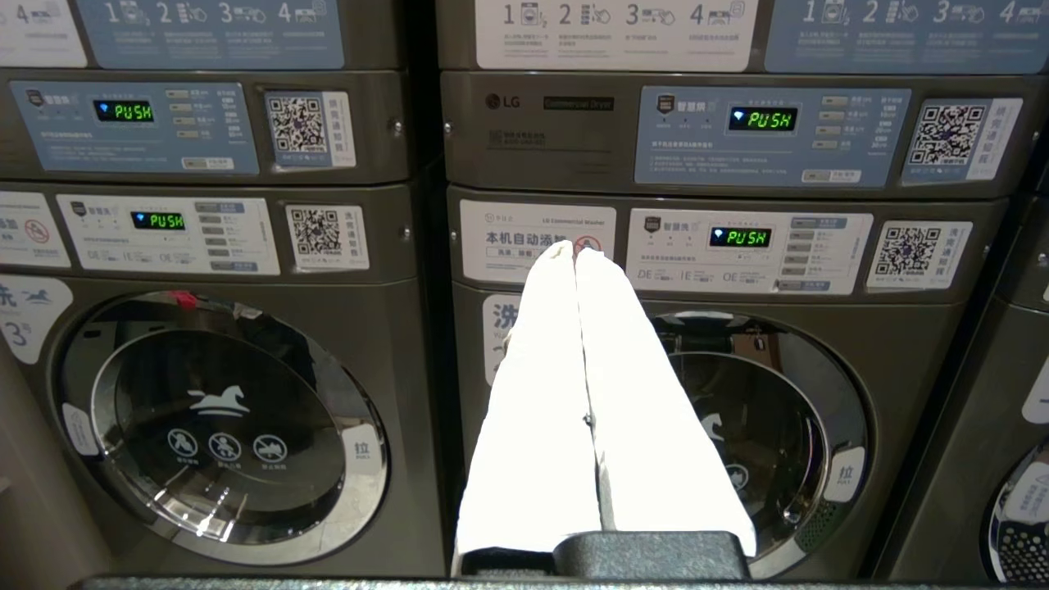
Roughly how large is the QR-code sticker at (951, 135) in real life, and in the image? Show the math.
True size ≈ 6.8 cm
Edges: (915, 135), (978, 135)
Apparent size = 978 − 915 = 63 px
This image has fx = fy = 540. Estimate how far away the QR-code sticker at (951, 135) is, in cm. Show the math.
Distance = focal length × true size / apparent size = 540 × 6.8 / 63 = 58.3 cm
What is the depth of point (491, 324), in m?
0.725
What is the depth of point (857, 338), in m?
0.695
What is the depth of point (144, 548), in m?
1.003
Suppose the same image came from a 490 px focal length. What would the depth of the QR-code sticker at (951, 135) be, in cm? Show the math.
Distance = focal length × true size / apparent size = 490 × 6.8 / 63 = 52.9 cm
